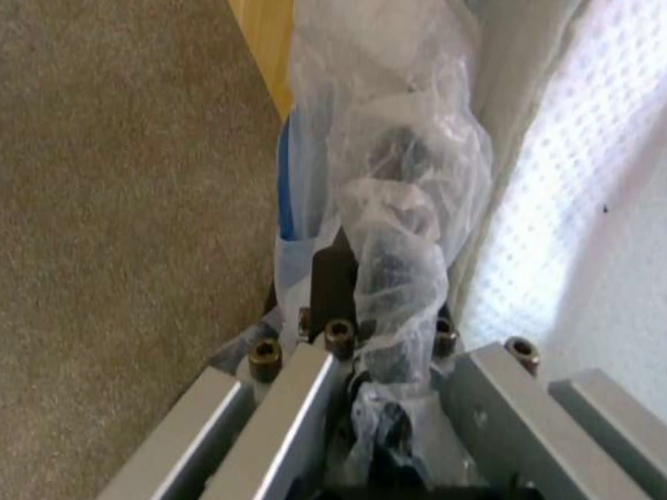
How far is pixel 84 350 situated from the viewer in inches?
12.30

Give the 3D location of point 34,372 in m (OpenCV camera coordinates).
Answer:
(-0.245, 0.075, 0.300)

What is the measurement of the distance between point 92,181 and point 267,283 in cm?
17.0

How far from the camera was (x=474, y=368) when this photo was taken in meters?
0.089

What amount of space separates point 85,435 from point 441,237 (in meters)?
0.331

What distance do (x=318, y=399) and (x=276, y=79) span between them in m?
0.333

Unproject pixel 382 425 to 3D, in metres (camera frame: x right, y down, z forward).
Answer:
(0.012, 0.032, 0.092)

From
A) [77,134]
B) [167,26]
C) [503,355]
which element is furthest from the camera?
[167,26]

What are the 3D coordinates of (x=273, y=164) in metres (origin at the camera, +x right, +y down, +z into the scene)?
(-0.062, -0.066, 0.380)

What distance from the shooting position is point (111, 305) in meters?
0.322

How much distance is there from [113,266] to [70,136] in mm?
96

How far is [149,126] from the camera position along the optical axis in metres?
0.346

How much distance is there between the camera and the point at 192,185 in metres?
0.353

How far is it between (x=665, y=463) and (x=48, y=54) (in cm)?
43.8

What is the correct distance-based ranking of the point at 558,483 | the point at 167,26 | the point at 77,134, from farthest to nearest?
the point at 167,26 > the point at 77,134 > the point at 558,483

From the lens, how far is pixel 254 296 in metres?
0.360

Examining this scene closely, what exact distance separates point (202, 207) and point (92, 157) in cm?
10.0

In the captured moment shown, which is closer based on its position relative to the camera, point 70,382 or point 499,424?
point 499,424

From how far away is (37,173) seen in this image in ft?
1.032

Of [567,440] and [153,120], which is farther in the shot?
[153,120]

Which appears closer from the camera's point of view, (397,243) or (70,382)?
(397,243)

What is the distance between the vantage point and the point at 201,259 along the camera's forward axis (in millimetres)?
349

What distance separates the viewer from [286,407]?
0.080m
